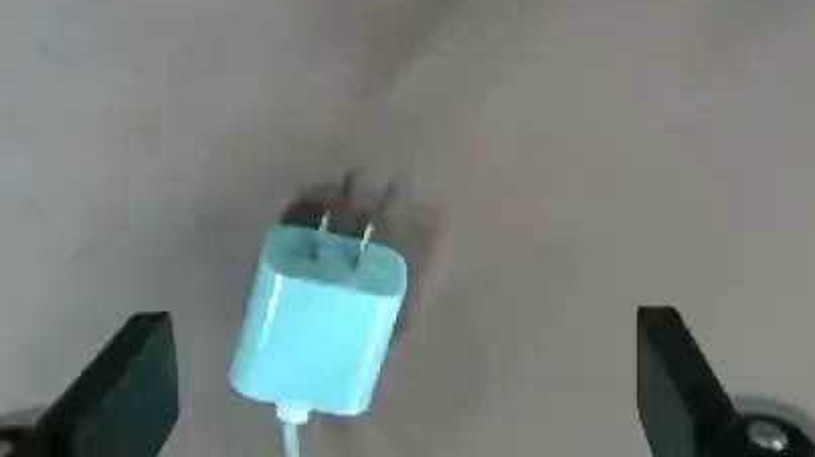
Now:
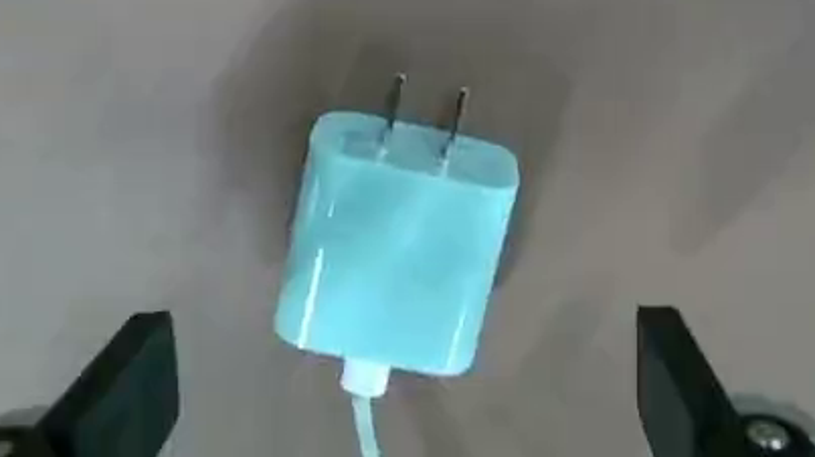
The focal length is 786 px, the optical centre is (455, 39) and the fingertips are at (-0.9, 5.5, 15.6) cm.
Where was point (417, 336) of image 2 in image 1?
[330, 389]
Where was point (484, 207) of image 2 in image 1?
[378, 308]
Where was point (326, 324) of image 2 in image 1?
[266, 379]
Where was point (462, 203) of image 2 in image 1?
[363, 305]
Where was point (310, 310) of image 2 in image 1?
[257, 373]
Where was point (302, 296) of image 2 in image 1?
[252, 355]
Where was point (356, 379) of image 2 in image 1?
[287, 417]
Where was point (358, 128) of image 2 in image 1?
[295, 244]
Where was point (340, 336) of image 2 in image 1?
[277, 391]
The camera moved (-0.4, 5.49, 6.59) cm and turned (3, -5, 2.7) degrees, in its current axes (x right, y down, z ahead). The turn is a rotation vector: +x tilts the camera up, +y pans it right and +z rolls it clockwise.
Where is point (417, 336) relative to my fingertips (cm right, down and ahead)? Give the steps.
Match in image 1: (330, 389)
Lens distortion: small
With the camera's turn undone = (330, 389) rotated by (-3, 5, -2.7) degrees = (415, 440)
Parallax in y = 440 - 336 = 104 px
Pixels from centre = 440 - 39 = 401 px
Depth = (focal length * move down - pixels from centre * move ahead) / parallax = (786 * 5.49 - 401 * 6.59) / 104 = (4315.14 - 2642.59) / 104 = 1672.55 / 104 = 16.1 cm
Right of the camera = (x - centre x) * depth / focal length = (417 - 455) * 16.1 / 786 = -0.8 cm
Down from the camera = (y - centre y) * depth / focal length = (336 - 39) * 16.1 / 786 = 6.1 cm
From the fingertips = (right, down, depth) - fingertips = (-0.8, 6.1, 16.1) - (-0.9, 5.5, 15.6) = (0.1, 0.6, 0.5) cm
Is that point where the fingertips would close? maybe
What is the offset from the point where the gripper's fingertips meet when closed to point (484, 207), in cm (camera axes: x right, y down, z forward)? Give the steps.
Match in image 1: (378, 308)
Lens distortion: small
With the camera's turn undone = (378, 308) rotated by (-3, 5, -2.7) degrees = (460, 355)
Parallax in y = 355 - 207 = 148 px
Pixels from centre = 355 - 39 = 316 px
Depth = (focal length * move down - pixels from centre * move ahead) / parallax = (786 * 5.49 - 316 * 6.59) / 148 = (4315.14 - 2082.44) / 148 = 2232.7 / 148 = 15.1 cm
Right of the camera = (x - centre x) * depth / focal length = (484 - 455) * 15.1 / 786 = 0.6 cm
Down from the camera = (y - centre y) * depth / focal length = (207 - 39) * 15.1 / 786 = 3.2 cm
From the fingertips = (right, down, depth) - fingertips = (0.6, 3.2, 15.1) - (-0.9, 5.5, 15.6) = (1.5, -2.3, -0.5) cm
Is that point where the fingertips would close? no
